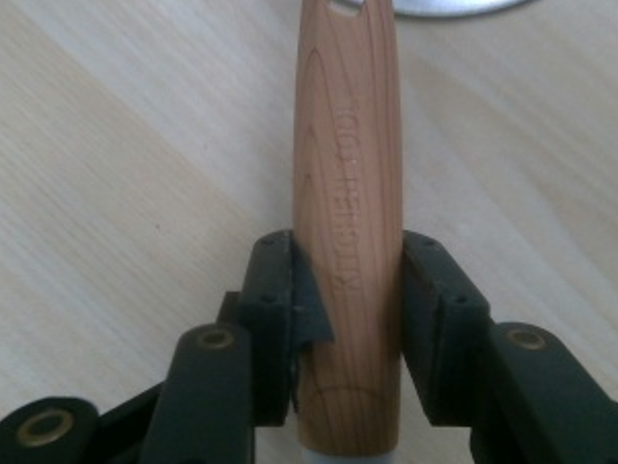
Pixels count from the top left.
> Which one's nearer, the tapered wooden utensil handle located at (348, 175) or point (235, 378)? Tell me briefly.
Point (235, 378), I think.
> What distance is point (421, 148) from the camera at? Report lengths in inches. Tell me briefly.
Point (421, 148) sits about 5.3 in away.
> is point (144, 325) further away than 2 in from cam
Yes.
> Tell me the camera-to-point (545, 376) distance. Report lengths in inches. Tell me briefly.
The camera is 2.5 in from point (545, 376).
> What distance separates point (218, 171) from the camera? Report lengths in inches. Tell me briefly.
Looks like 5.1 in.
